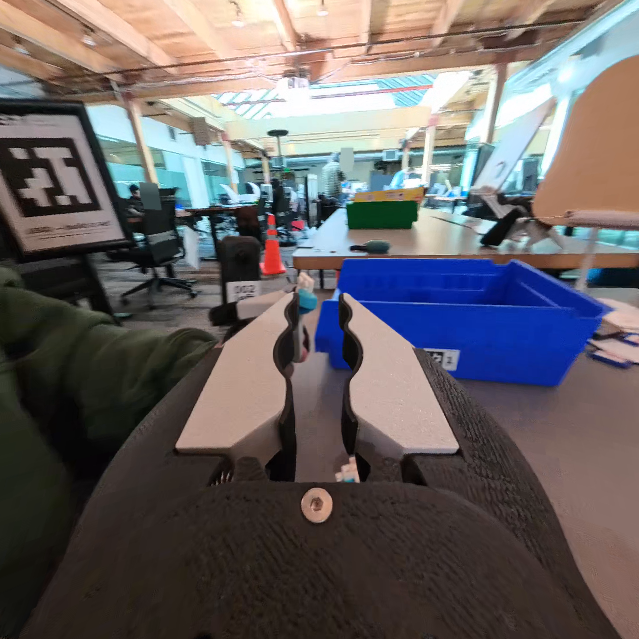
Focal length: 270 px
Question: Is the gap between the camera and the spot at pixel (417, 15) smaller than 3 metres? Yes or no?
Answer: no

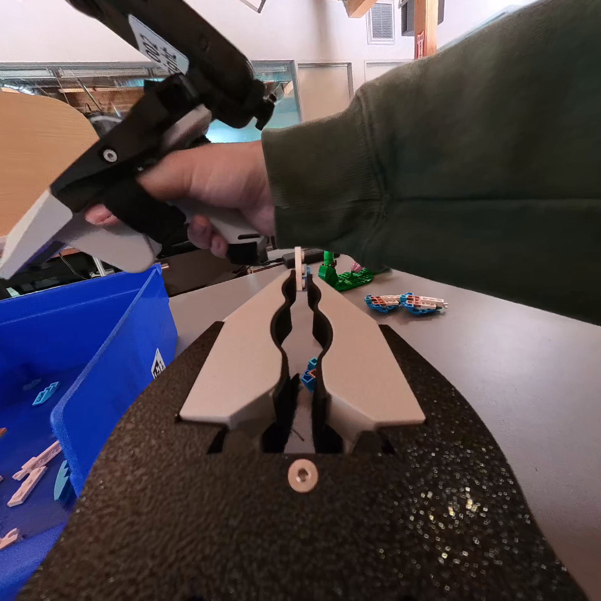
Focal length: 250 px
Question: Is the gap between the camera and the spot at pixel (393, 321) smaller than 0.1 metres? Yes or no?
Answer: no

